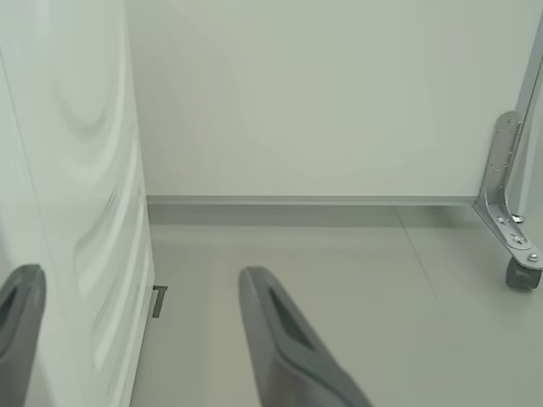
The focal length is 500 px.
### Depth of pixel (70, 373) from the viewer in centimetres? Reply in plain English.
Around 38.7 centimeters.

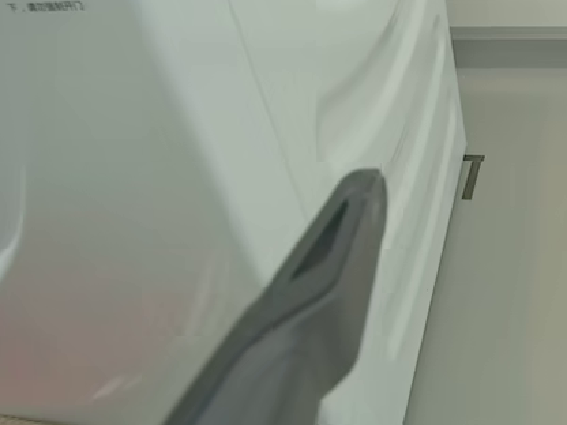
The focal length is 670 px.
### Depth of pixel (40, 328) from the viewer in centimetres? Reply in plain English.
Around 44.0 centimeters.

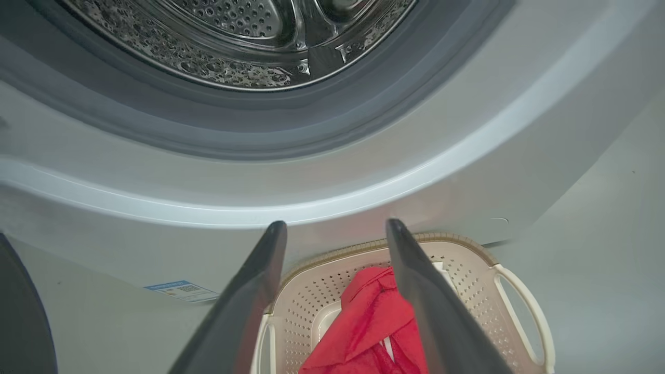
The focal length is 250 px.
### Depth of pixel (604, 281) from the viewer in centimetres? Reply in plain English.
Around 46.0 centimeters.

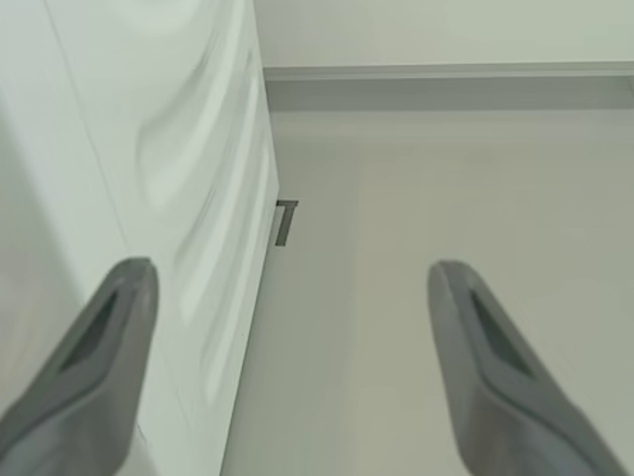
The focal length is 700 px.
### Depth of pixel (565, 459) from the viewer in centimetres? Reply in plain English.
Around 7.6 centimeters.

